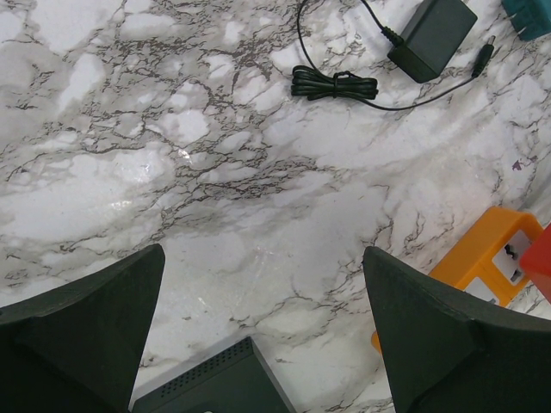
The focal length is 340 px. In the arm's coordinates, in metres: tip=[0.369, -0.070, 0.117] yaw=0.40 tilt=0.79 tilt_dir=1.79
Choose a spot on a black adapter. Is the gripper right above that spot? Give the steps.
Black adapter: pixel (441, 23)
Where the gripper would land: (244, 222)
Gap right in the image ≈ 0.132 m
Gap up in the image ≈ 0.136 m
Image right, in the arm's axes = (cos(yaw), sin(yaw)) = (cos(0.40), sin(0.40)) = (0.921, 0.389)
Image up, in the arm's axes = (-sin(yaw), cos(yaw)) = (-0.389, 0.921)
Move = gap right * image right + gap up * image up = 0.132 * (0.921, 0.389) + 0.136 * (-0.389, 0.921) = (0.069, 0.177) m
Goal = tip + move = (0.369, -0.070) + (0.069, 0.177) = (0.438, 0.107) m
Distance to move = sqrt(0.069^2 + 0.177^2) = 0.190 m
Lined up (within 0.02 m)? 0.190 >= 0.02, so no
